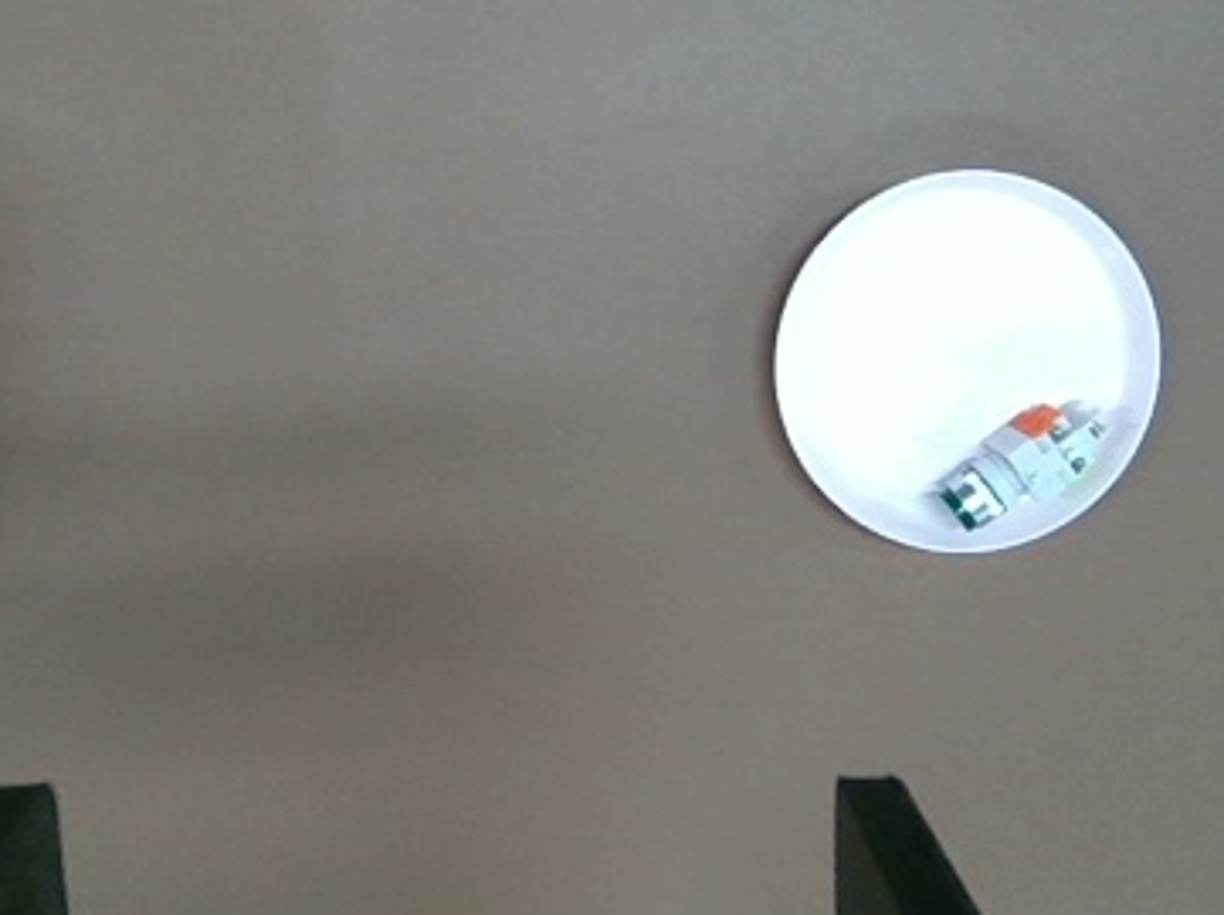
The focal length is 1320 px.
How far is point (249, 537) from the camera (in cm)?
65.9
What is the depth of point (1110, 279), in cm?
63.0
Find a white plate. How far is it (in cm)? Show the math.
Location: (971, 296)
Opposite edges: (774, 360), (1157, 360)
Apparent span = 1157 - 774 = 383 px
Real span ≈ 18.4 cm
Distance = focal length * real span / apparent span = 1320 * 18.4 / 383 = 63.4 cm
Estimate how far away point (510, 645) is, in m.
0.660
